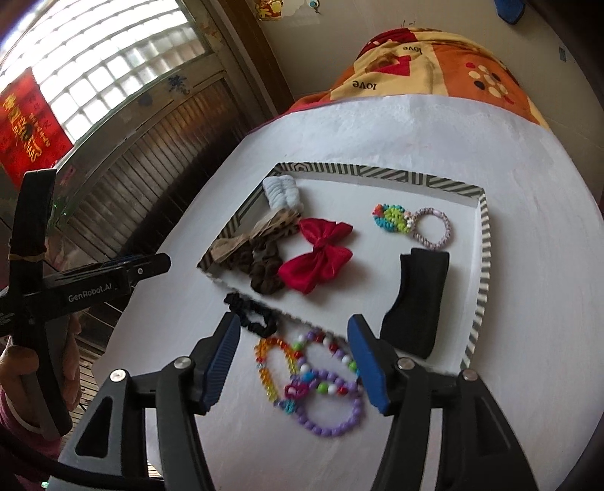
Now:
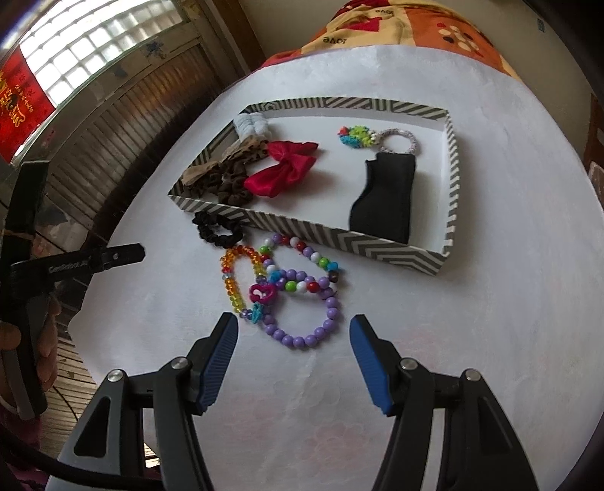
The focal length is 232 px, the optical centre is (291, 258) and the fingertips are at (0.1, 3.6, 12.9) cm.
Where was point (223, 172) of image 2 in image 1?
[254, 247]
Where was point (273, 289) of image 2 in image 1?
[306, 388]
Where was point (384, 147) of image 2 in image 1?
[419, 234]
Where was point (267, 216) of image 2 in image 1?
[302, 318]
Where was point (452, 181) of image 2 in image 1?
[481, 276]
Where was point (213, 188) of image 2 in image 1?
[244, 267]
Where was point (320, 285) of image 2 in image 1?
[349, 390]
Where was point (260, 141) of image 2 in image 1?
[292, 217]
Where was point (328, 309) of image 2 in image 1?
[354, 408]
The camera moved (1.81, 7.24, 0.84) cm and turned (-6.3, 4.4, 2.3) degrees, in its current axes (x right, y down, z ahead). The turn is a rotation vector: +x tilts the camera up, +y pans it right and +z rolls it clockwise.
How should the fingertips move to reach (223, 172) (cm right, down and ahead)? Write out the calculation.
In image 1: (254, 247)
Lens distortion: too large to triangulate
Depth ≈ 28.7 cm
Right of the camera ≈ -9.2 cm
Down from the camera ≈ -11.5 cm
From the fingertips = (right, down, depth) - fingertips = (-9.2, -11.5, 28.7) - (0.1, 3.6, 12.9) = (-9.3, -15.1, 15.8) cm
Between the fingers? no
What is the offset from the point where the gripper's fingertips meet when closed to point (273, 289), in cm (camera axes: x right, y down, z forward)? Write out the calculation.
In image 1: (306, 388)
Lens distortion: too large to triangulate
Depth ≈ 19.3 cm
Right of the camera = (x - centre x) · depth / focal length = (273 - 291) · 19.3 / 232 = -1.5 cm
Down from the camera = (y - centre y) · depth / focal length = (289 - 258) · 19.3 / 232 = 2.6 cm
From the fingertips = (right, down, depth) - fingertips = (-1.5, 2.6, 19.3) - (0.1, 3.6, 12.9) = (-1.6, -1.0, 6.4) cm
Between the fingers? no
